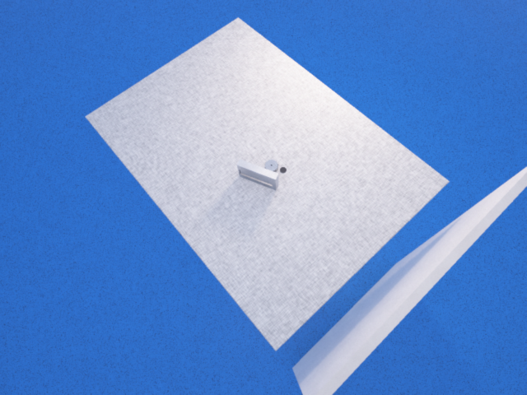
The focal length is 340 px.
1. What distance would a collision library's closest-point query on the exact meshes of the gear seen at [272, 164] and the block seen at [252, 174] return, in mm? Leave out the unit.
27
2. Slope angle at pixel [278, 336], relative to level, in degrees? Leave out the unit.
0
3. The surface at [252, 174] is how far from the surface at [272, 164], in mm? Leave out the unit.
94
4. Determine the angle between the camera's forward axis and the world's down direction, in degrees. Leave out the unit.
24
